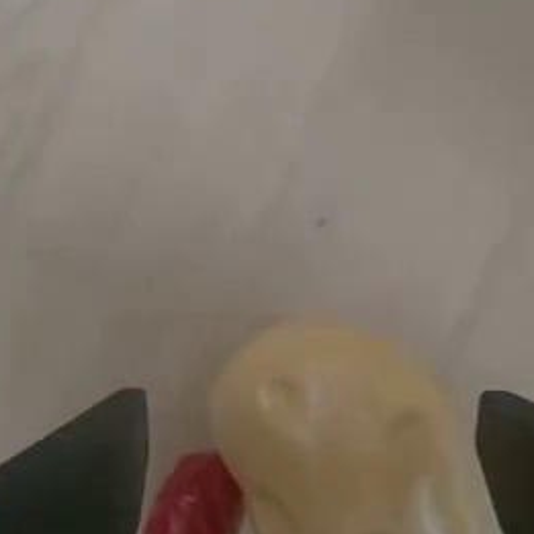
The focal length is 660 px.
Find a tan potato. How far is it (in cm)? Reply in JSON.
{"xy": [346, 473], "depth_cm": 11.2}
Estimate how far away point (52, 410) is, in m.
0.141
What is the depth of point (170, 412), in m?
0.144
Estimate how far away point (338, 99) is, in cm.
13.9
